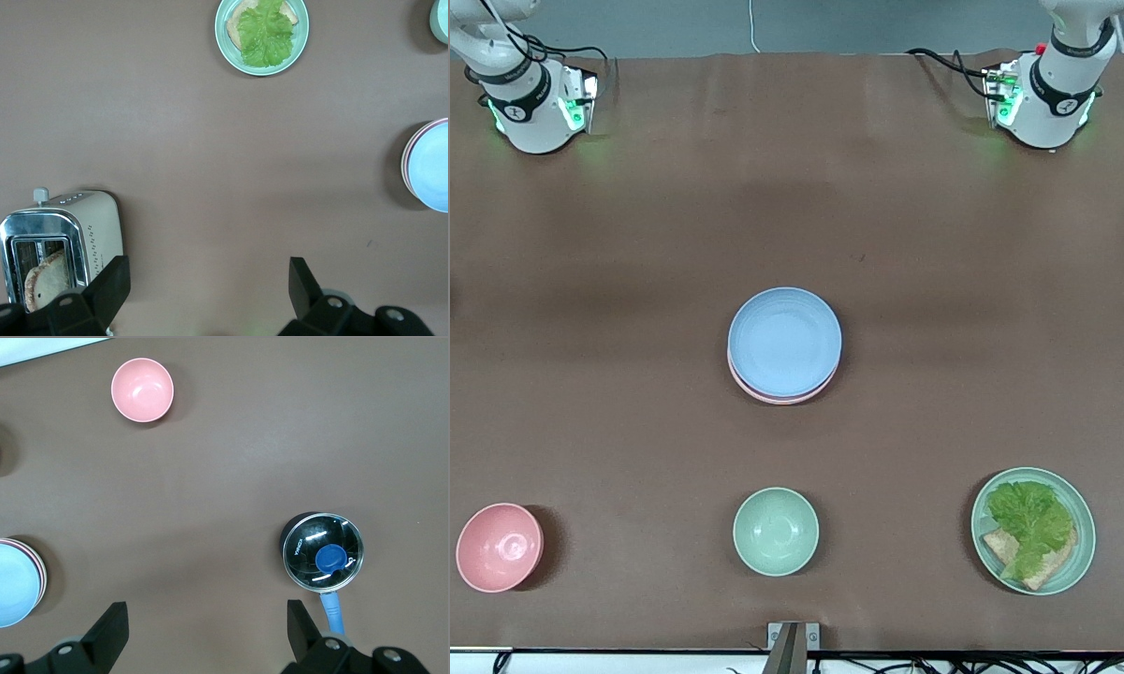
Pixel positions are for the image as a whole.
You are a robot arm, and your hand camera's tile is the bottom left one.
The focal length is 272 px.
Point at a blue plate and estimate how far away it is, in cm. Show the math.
Location: (14, 580)
Endpoints: (20, 550), (20, 620)
Size in the image = 620 - 550 = 70 px
Physical size ~ 16.1 cm
Depth = focal length * physical size / size in the image = 272 * 16.1 / 70 = 62.6 cm
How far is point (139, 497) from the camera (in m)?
0.658
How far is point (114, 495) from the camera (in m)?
0.659
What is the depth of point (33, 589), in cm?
64.3
